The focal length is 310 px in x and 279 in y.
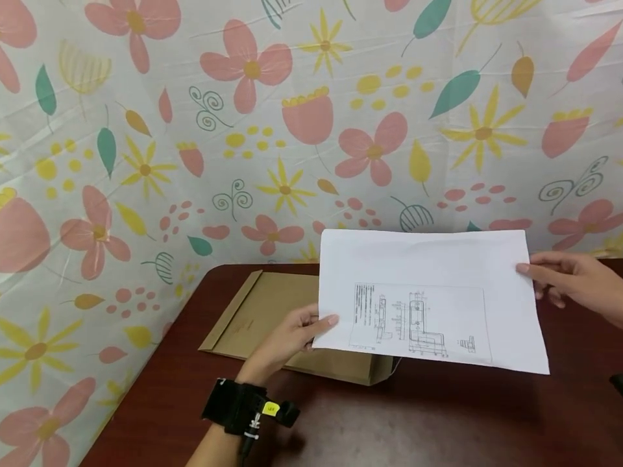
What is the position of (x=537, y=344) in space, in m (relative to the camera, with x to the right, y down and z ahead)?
(0.280, 0.152, 0.369)

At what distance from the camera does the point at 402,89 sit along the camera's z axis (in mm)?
469

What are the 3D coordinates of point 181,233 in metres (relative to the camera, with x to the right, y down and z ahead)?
(-0.300, 0.001, 0.723)

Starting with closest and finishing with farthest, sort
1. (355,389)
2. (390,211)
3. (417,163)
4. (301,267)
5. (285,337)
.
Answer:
1. (285,337)
2. (355,389)
3. (417,163)
4. (390,211)
5. (301,267)

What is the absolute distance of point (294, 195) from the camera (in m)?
0.629

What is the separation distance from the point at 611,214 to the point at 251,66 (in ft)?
2.265

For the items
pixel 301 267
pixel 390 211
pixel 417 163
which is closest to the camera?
pixel 417 163

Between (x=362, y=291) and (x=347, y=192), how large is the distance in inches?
9.38

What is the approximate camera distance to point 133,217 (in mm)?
572

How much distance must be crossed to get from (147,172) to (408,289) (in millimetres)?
542

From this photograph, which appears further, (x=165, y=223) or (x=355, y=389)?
(x=165, y=223)

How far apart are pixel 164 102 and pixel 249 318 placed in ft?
1.577

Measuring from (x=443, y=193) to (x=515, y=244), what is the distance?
6.88 inches

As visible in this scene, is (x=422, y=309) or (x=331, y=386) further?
(x=331, y=386)

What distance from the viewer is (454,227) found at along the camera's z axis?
608 millimetres

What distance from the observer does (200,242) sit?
2.527ft

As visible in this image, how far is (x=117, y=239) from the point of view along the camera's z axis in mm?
523

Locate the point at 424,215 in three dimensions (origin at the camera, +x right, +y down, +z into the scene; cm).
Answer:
(23.5, -4.1, 63.0)

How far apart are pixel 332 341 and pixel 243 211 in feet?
1.269

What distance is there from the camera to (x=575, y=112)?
0.405 metres

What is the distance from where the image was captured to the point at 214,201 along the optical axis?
0.691m

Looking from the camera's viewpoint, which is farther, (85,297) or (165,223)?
(165,223)

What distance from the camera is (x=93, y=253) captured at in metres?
0.473
